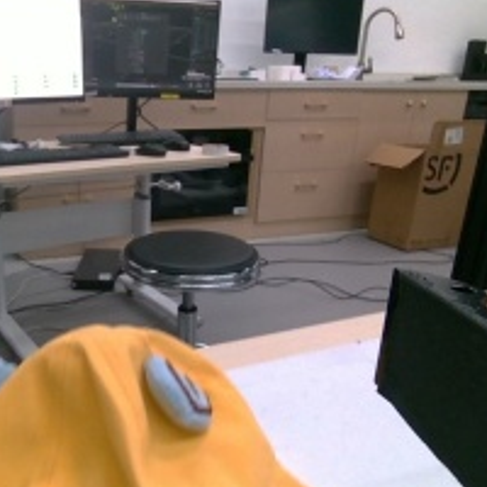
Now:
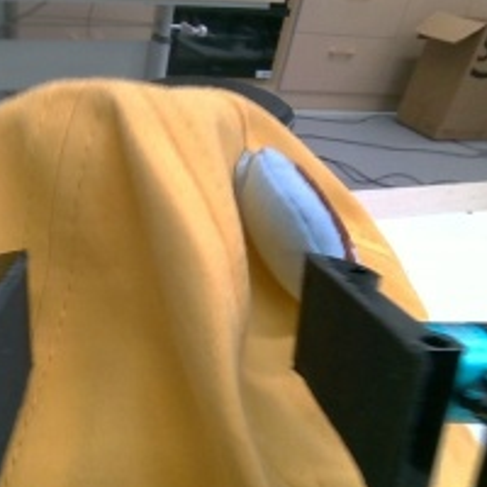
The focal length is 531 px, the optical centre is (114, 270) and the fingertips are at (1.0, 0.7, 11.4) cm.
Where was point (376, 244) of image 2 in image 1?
[226, 389]
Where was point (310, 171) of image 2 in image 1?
[176, 363]
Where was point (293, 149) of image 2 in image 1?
[174, 349]
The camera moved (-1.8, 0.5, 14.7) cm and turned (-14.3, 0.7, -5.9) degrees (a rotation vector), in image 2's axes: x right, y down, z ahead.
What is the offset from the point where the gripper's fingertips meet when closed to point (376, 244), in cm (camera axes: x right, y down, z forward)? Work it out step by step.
Same point in image 1: (226, 389)
Lens distortion: small
With the camera's turn undone = (226, 389) rotated by (14.3, -0.7, 5.9) degrees = (211, 265)
Shift in x = 211 - 376 = -165 px
Pixels from centre = 211 - 114 = 97 px
Depth = (focal length * move right - pixels from centre * move ahead) / shift = (531 * (-1.8) - 97 * 14.7) / (-165) = (-955.8 - 1425.9) / (-165) = -2381.7 / (-165) = 14.4 cm
Right of the camera = (x - centre x) * depth / focal length = (376 - 114) * 14.4 / 531 = 7.1 cm
Down from the camera = (y - centre y) * depth / focal length = (244 - 270) * 14.4 / 531 = -0.7 cm
From the fingertips = (right, down, depth) - fingertips = (7.1, -0.7, 14.4) - (1.0, 0.7, 11.4) = (6.1, -1.4, 3.0) cm
Would closing now pinch that exact spot? no
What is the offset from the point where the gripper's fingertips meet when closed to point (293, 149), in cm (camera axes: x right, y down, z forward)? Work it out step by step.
Same point in image 1: (174, 349)
Lens distortion: small
With the camera's turn undone = (174, 349) rotated by (14.3, -0.7, 5.9) degrees = (165, 221)
Shift in x = 165 - 293 = -128 px
Pixels from centre = 165 - 114 = 51 px
Depth = (focal length * move right - pixels from centre * move ahead) / shift = (531 * (-1.8) - 51 * 14.7) / (-128) = (-955.8 - 749.7) / (-128) = -1705.5 / (-128) = 13.3 cm
Right of the camera = (x - centre x) * depth / focal length = (293 - 114) * 13.3 / 531 = 4.5 cm
Down from the camera = (y - centre y) * depth / focal length = (149 - 270) * 13.3 / 531 = -3.0 cm
From the fingertips = (right, down, depth) - fingertips = (4.5, -3.0, 13.3) - (1.0, 0.7, 11.4) = (3.5, -3.7, 1.9) cm
Would closing now pinch that exact spot? no
